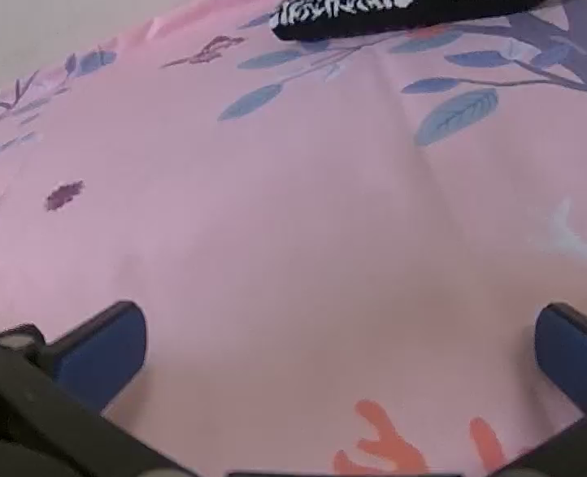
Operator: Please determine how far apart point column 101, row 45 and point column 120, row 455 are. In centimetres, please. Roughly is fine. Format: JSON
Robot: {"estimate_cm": 52}
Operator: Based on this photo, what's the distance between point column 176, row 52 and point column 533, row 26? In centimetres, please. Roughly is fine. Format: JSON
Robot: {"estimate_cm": 32}
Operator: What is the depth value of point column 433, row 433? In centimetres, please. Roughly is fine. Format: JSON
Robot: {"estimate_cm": 15}
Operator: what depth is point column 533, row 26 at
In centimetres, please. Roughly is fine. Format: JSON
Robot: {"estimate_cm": 31}
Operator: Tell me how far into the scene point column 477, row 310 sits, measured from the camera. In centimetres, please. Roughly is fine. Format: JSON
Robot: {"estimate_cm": 18}
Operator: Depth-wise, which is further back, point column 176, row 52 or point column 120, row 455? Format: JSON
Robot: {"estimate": "point column 176, row 52"}
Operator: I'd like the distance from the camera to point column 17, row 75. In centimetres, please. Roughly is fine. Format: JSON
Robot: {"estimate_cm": 53}
